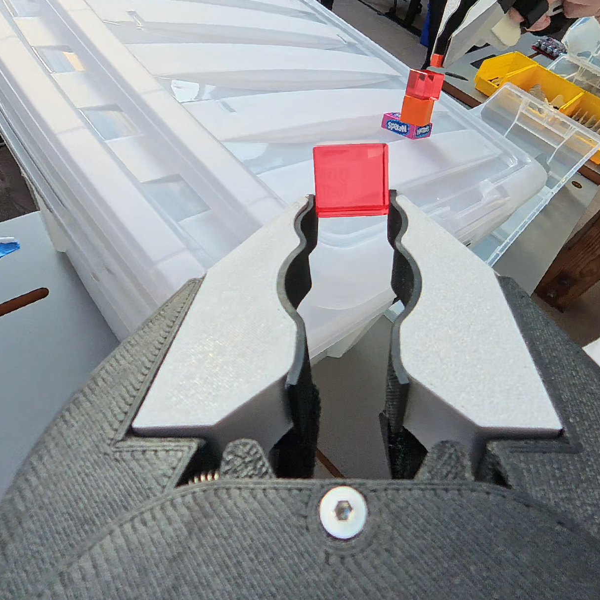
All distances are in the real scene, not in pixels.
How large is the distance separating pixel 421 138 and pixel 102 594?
1.362ft

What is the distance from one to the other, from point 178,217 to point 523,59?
5.527 feet

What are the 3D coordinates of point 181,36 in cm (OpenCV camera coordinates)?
(-11.4, -26.3, 37.4)

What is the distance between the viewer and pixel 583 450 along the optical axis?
0.06m

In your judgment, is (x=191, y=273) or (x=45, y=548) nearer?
(x=45, y=548)

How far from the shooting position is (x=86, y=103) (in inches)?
11.92

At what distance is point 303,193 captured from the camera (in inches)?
10.90

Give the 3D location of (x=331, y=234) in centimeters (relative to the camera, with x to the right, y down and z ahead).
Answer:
(2.2, -4.6, 25.4)

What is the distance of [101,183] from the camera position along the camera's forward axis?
0.26 m

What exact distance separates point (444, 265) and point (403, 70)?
545 millimetres

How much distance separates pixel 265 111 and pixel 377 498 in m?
0.34

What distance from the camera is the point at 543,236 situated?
95.9 cm

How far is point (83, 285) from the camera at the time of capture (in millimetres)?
667

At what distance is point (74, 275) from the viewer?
693 millimetres

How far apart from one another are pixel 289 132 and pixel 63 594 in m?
0.32

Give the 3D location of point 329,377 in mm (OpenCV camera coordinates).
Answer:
(55, 115, 679)

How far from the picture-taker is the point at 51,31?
34.0 cm

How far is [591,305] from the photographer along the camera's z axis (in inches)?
71.82

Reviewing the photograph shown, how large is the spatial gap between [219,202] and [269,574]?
0.762ft
